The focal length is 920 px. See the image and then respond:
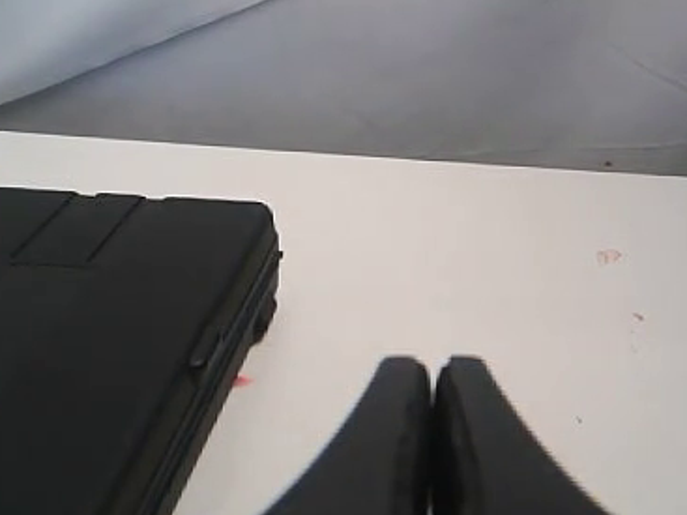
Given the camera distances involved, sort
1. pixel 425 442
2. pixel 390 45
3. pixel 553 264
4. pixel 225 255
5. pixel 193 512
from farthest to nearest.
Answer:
pixel 390 45
pixel 553 264
pixel 225 255
pixel 193 512
pixel 425 442

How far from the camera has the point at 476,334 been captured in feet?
1.639

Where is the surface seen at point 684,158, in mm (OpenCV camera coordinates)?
(365, -106, 963)

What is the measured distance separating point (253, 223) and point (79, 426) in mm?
168

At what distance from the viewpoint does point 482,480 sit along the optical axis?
8.5 cm

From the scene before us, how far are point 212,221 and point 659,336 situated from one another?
246 mm

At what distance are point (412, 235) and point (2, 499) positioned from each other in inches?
13.65

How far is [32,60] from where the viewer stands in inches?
41.61

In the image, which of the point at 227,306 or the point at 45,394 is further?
the point at 227,306

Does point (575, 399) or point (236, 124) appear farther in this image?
point (236, 124)

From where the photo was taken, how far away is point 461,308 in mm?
524

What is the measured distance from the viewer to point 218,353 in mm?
403

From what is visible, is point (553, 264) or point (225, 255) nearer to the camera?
point (225, 255)

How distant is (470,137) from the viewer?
1005mm

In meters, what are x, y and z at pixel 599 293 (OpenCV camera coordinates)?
(0.150, 0.021, 0.533)

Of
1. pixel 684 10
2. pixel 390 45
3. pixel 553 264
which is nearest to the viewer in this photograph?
pixel 553 264

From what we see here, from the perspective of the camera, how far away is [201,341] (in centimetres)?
38.9

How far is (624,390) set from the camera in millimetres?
454

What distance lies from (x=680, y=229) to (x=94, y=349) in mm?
396

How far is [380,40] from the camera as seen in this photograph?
3.179 ft

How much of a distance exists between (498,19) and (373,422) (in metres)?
0.886

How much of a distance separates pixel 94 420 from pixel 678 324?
12.60 inches

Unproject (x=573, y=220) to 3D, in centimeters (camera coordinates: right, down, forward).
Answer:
(15.6, -2.5, 61.3)
